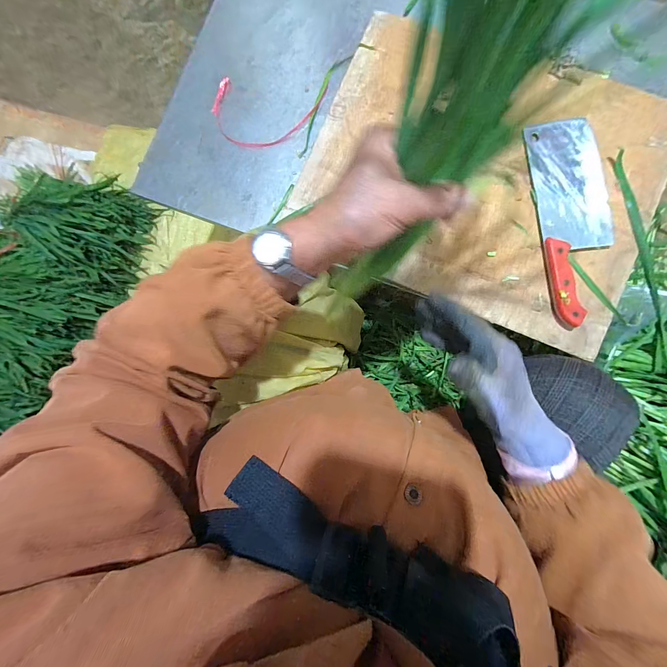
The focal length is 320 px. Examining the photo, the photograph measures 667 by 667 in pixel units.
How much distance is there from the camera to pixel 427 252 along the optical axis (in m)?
0.469

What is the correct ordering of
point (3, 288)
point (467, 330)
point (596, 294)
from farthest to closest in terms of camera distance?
point (3, 288), point (596, 294), point (467, 330)

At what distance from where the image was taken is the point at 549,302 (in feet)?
1.470

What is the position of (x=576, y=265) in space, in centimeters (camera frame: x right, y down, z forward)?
(33.9, -9.5, 44.6)

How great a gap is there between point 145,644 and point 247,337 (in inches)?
7.34

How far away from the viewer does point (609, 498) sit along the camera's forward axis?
0.878 feet

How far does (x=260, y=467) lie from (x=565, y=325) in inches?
17.58

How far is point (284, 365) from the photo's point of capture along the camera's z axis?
404 mm

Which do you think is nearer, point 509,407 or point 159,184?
point 509,407

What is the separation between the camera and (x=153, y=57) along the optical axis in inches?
37.22

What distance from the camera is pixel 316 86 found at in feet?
1.703

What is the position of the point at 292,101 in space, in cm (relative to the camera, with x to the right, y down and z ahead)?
(-6.7, -38.2, 52.4)

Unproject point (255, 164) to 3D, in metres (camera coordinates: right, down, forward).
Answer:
(-0.128, -0.275, 0.521)

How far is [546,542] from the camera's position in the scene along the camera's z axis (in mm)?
272

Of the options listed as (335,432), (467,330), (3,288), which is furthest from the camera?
(3,288)

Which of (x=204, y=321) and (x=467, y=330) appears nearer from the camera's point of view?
(x=204, y=321)

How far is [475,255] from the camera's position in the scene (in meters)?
0.467

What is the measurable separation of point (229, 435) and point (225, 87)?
1.852 feet

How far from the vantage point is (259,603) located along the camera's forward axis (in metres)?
0.164

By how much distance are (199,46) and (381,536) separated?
77.1 cm

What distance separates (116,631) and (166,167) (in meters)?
0.599

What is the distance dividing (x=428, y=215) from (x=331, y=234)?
7.1cm

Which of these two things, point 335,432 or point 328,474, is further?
point 335,432
